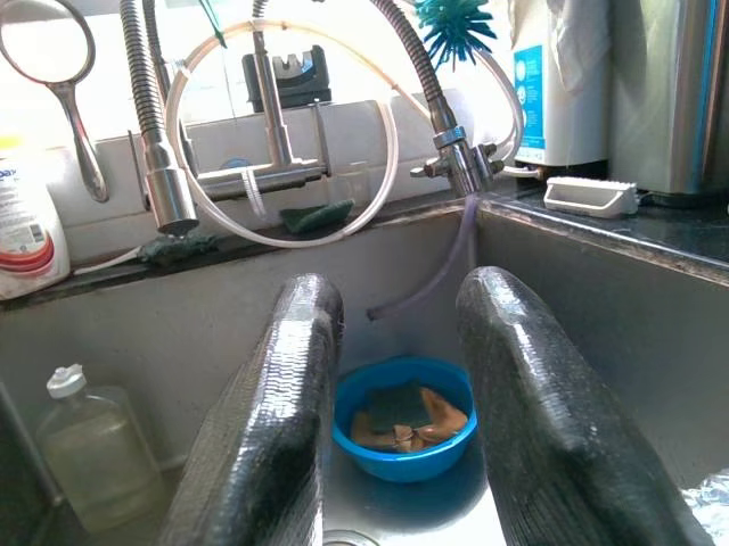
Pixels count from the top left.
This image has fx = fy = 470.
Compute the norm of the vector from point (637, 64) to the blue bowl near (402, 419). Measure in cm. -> 38.2 cm
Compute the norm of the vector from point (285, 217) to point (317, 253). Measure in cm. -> 5.7 cm
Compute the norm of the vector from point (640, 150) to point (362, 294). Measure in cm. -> 29.3 cm
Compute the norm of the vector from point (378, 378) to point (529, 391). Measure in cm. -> 46.0 cm
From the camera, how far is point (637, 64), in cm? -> 36.9 cm
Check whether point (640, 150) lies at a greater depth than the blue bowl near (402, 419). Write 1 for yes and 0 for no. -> 0
